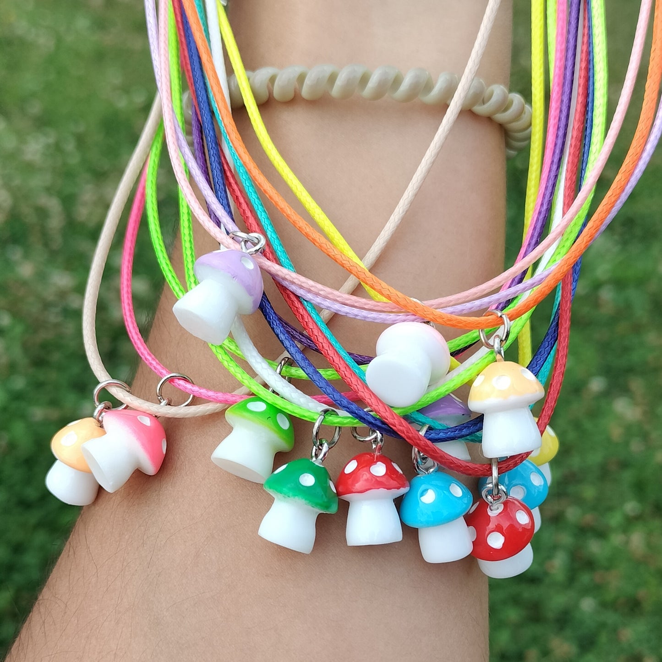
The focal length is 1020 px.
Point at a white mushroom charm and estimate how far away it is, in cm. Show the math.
Position in the image: (506, 408)
Edges: (502, 361), (511, 455)
Size in pixels = sqrt((511 - 502)**2 + (455 - 361)**2) = 94 px
Actual size ~ 1.7 cm
Distance from the camera = focal length * actual size / size in pixels = 1020 * 1.7 / 94 = 18.4 cm
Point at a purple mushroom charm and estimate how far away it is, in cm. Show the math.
Position in the image: (220, 294)
Edges: (191, 334), (249, 255)
Size in pixels = sqrt((249 - 191)**2 + (334 - 255)**2) = 98 px
Actual size ~ 1.7 cm
Distance from the camera = focal length * actual size / size in pixels = 1020 * 1.7 / 98 = 17.7 cm
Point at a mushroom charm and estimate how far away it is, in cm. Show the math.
Position in the image: (297, 504)
Edges: (283, 546), (311, 460)
Size in pixels = sqrt((311 - 283)**2 + (546 - 460)**2) = 90 px
Actual size ~ 1.6 cm
Distance from the camera = focal length * actual size / size in pixels = 1020 * 1.6 / 90 = 18.1 cm
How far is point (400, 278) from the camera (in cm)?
21.0
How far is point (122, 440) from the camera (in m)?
0.19
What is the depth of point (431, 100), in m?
0.21
